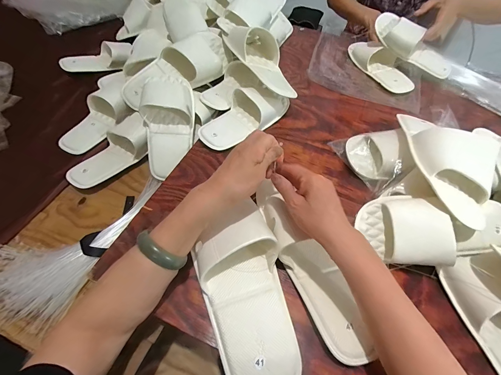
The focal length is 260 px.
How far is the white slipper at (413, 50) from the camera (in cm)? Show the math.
Edge pixels: (374, 24), (451, 64)
Real size across the view ≈ 22.3 cm
Size in the image = sqrt((451 - 374)^2 + (64 - 24)^2) = 87 px
Depth = focal length * real size / size in the image = 260 * 22.3 / 87 = 66.6 cm
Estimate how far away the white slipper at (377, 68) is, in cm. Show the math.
Edge pixels: (353, 43), (413, 90)
Real size across the view ≈ 20.3 cm
Size in the image = sqrt((413 - 353)^2 + (90 - 43)^2) = 76 px
Depth = focal length * real size / size in the image = 260 * 20.3 / 76 = 69.4 cm
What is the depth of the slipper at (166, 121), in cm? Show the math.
Edge pixels: (163, 75), (162, 181)
Real size across the view ≈ 20.9 cm
Size in the image = sqrt((163 - 162)^2 + (181 - 75)^2) = 106 px
Depth = focal length * real size / size in the image = 260 * 20.9 / 106 = 51.3 cm
